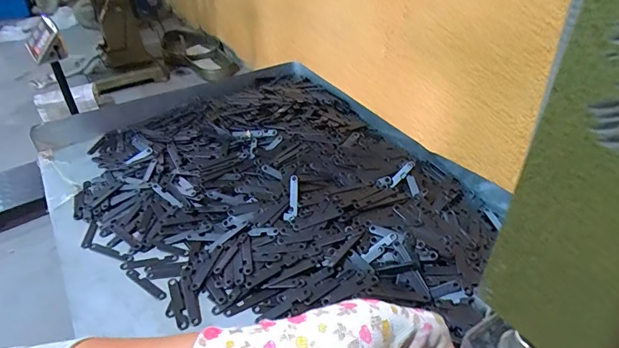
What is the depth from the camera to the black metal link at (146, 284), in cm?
37.7
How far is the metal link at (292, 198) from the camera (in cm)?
43.2
